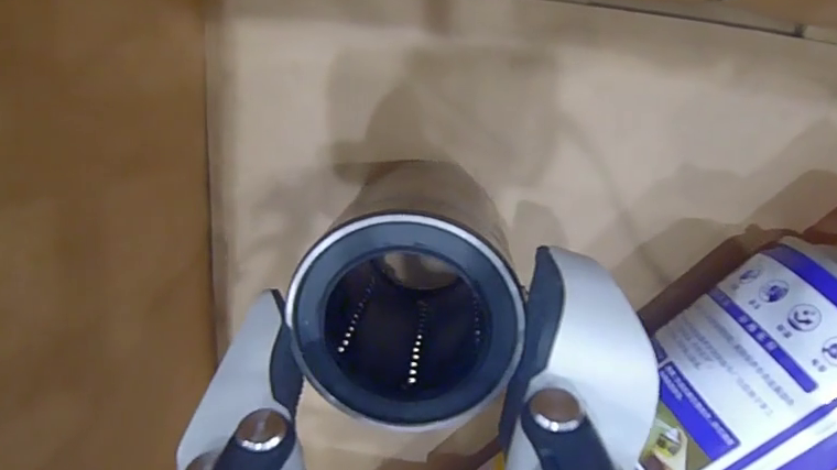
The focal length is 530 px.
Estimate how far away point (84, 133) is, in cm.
11.6
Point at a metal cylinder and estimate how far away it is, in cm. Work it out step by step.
Position in the image: (405, 401)
Endpoints: (292, 332), (510, 268)
Span in the image = √((510 - 292)² + (332 - 268)²) = 227 px
Actual span ≈ 4.6 cm
Distance from the camera = focal length · actual span / span in the image = 530 · 4.6 / 227 = 10.7 cm
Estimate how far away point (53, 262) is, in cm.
11.2
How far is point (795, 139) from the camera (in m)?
0.155
